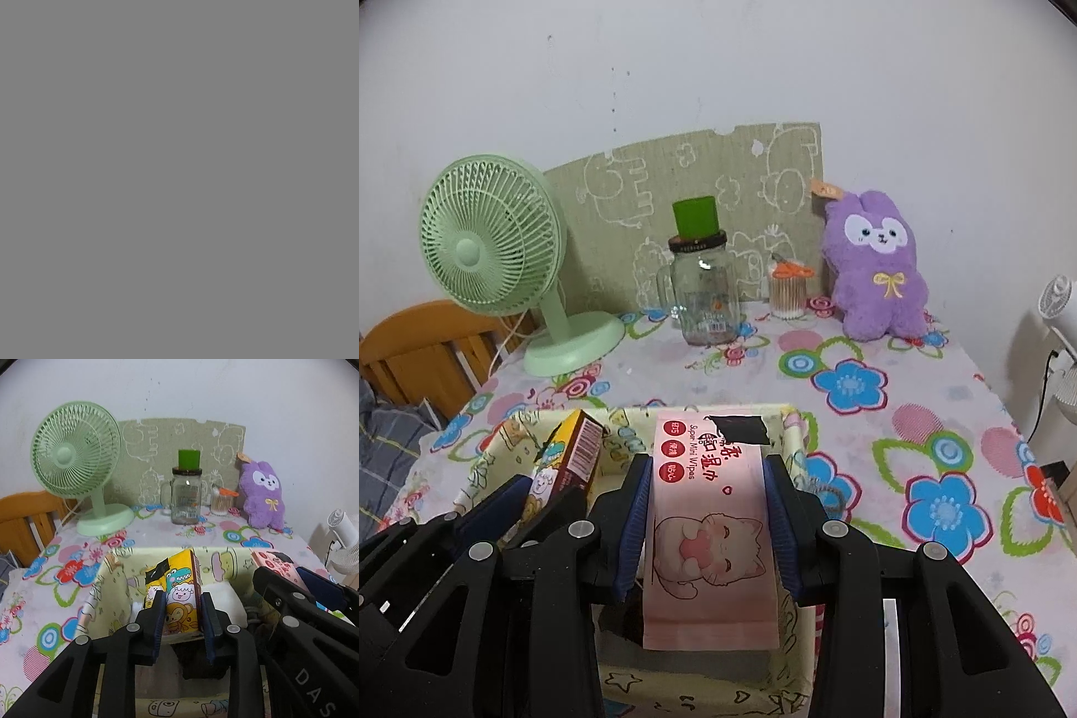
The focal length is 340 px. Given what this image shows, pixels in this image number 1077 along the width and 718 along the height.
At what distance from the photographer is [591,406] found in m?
0.371

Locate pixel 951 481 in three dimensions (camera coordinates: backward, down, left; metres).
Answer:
(-0.216, 0.096, -0.192)

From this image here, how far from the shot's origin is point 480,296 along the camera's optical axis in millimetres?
335

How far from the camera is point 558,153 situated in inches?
17.17

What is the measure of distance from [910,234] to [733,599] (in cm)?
47.6

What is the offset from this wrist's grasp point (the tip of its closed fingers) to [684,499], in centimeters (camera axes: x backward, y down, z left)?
(2.3, 0.2, 0.8)

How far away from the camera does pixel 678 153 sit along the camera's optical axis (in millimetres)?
439

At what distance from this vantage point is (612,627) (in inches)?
5.44

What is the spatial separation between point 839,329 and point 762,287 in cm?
16.0

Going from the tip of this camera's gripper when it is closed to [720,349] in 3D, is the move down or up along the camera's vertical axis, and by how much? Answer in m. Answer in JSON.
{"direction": "up", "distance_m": 0.056}

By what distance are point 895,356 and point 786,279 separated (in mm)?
176

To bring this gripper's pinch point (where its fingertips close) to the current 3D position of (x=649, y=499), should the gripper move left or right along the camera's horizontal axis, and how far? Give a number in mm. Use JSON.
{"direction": "left", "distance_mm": 19}

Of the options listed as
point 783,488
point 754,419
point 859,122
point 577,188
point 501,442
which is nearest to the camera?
point 783,488

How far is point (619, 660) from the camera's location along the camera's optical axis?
138 millimetres

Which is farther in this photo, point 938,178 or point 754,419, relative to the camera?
point 938,178

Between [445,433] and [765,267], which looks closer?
[445,433]

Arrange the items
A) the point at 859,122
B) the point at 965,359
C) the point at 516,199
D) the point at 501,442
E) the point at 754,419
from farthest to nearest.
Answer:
1. the point at 859,122
2. the point at 965,359
3. the point at 516,199
4. the point at 501,442
5. the point at 754,419

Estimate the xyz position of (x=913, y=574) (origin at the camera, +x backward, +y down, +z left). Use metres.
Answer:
(-0.060, 0.051, -0.048)

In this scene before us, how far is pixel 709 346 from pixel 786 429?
27.9cm

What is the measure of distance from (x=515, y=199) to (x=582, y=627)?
377mm

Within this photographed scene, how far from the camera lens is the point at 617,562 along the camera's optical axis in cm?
6.6

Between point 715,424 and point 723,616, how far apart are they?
0.234ft

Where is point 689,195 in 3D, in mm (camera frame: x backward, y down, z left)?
(-473, -250, 42)

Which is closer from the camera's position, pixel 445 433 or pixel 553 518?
pixel 553 518

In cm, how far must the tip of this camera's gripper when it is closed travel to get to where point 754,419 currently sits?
2.7

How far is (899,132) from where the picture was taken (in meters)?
0.377

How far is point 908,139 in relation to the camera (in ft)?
1.245
